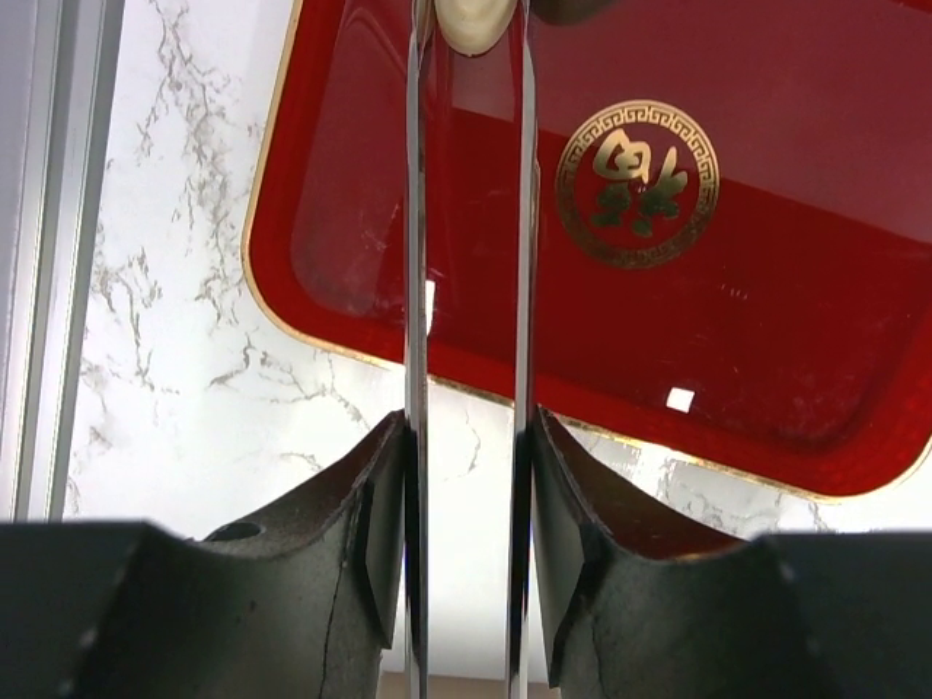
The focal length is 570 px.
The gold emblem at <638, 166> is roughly two inches across.
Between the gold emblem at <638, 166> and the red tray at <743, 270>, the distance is two inches.
